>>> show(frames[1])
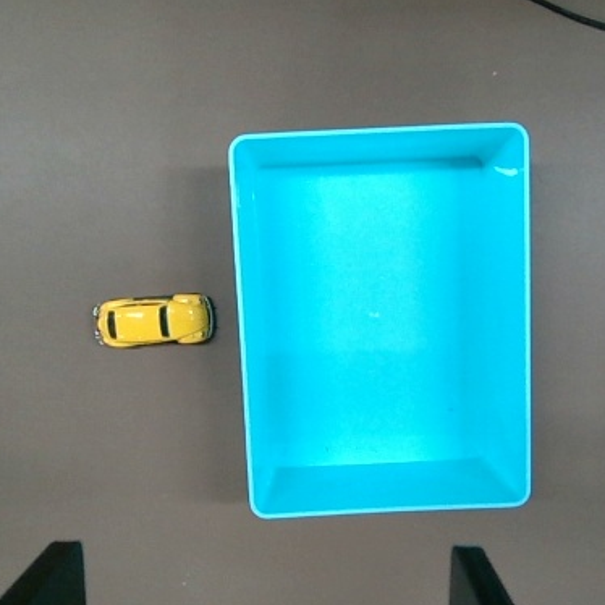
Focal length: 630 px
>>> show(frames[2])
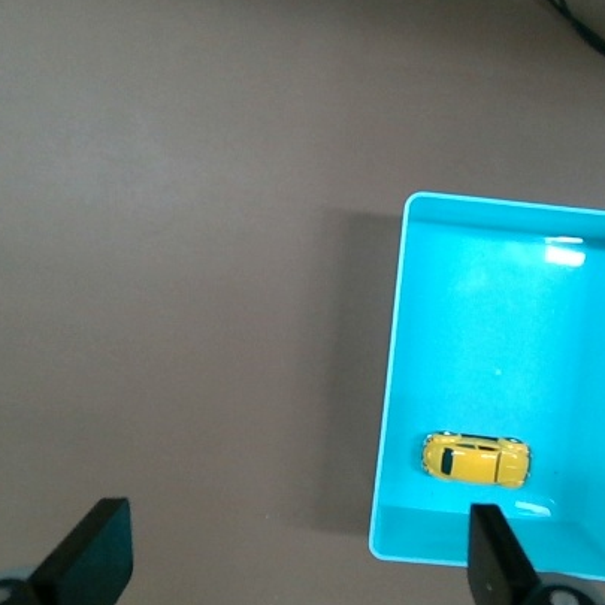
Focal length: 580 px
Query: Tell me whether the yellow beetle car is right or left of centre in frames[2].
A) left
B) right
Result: B) right
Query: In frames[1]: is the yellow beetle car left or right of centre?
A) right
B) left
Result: B) left
